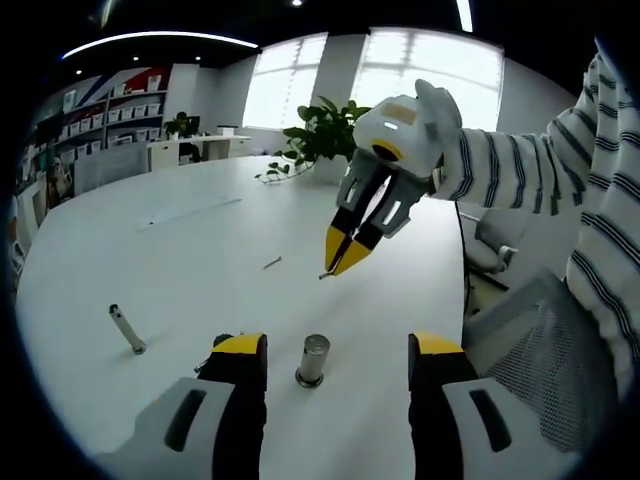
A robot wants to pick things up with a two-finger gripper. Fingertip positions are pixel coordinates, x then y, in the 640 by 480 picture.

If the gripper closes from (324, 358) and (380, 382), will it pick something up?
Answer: No

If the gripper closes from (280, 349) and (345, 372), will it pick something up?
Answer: Yes

